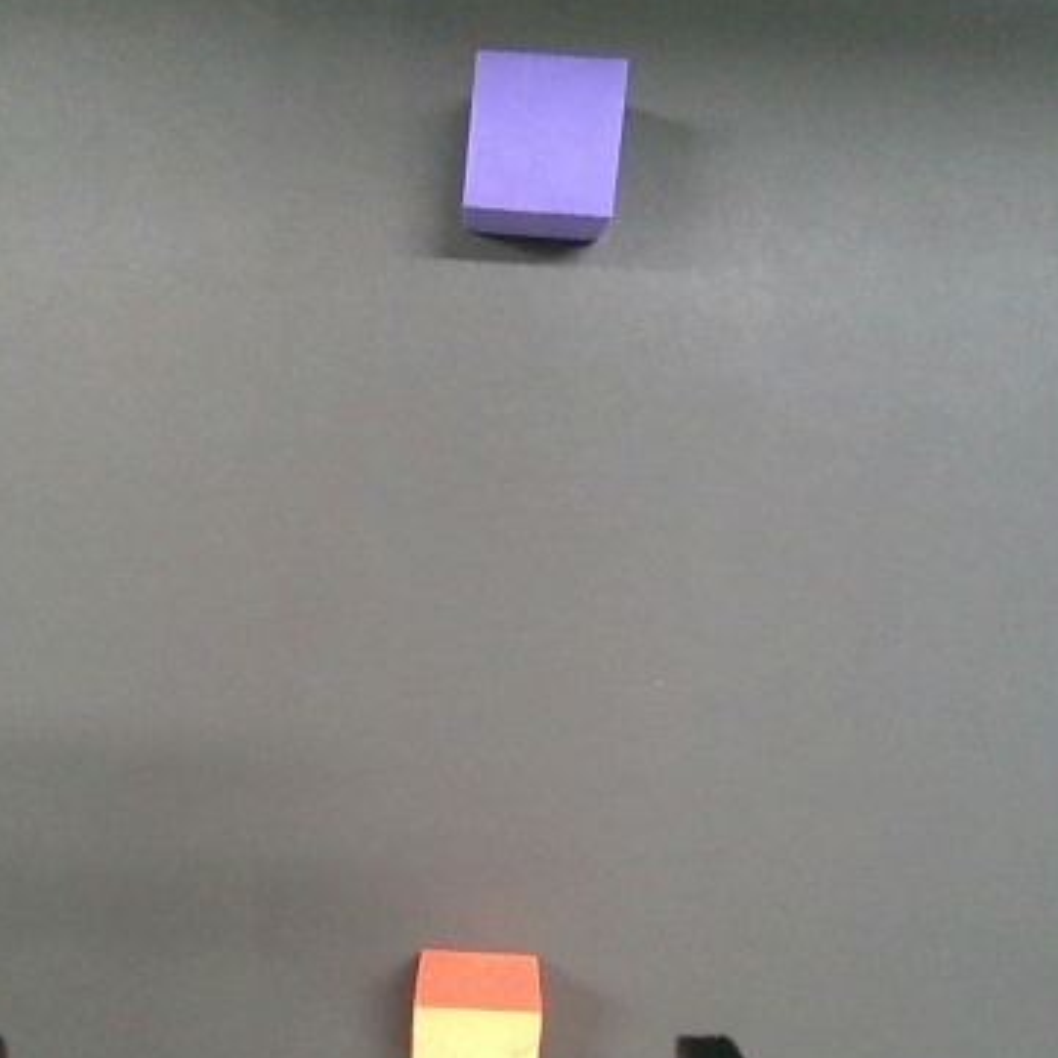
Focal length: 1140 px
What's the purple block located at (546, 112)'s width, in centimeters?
5.9 centimeters

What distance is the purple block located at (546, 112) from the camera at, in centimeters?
Somewhere near 44.4 centimeters.

